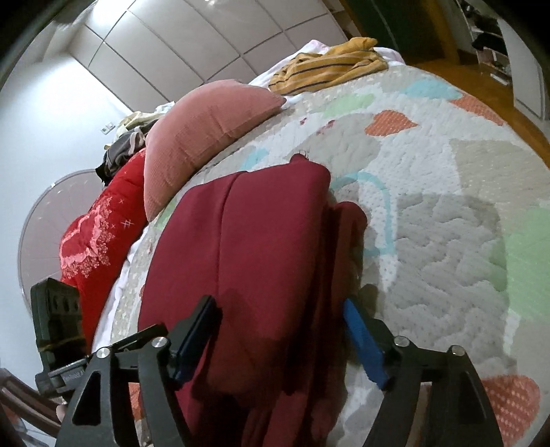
Q1. distance pixel (218, 73) and pixel (370, 272)
[millimetres] No need to be exact.
A1. 2085 mm.

Q2. the depth at pixel (282, 208)? [millimetres] No need to be exact.
A2. 126 mm.

Q3. Not the pixel distance, the real one: how far is pixel (98, 259) from pixel (282, 208)? [millimetres] No need to be exact.
A3. 604 mm.

Q4. Of pixel (218, 73) and pixel (165, 175), which lies nearer to the camera?
A4. Pixel (165, 175).

Q5. Does pixel (370, 272) lie beyond 300 mm of the camera? Yes or no?
A5. No.

Q6. Pixel (98, 259) vs pixel (444, 231): is the first one nearer the camera? Yes or no?
A6. No.

Q7. What is the distance between the camera and pixel (165, 120)? [millimetres] No need to be exact.
A7. 417 mm.

Q8. Roughly how far is pixel (444, 231) from pixel (165, 175) in the actual scene? [millimetres] No need to be exact.
A8. 494 mm.

